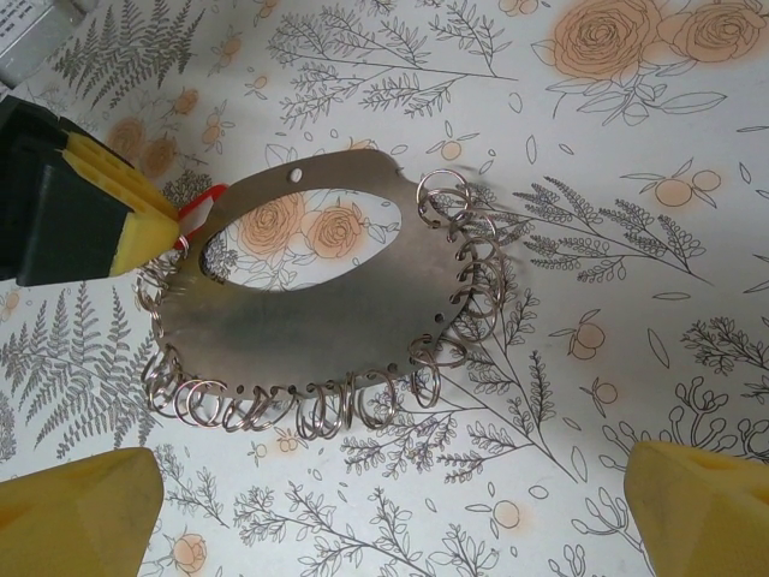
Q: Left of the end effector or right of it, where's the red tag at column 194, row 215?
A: Left.
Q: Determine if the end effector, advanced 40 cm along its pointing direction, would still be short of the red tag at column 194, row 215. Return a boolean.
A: False
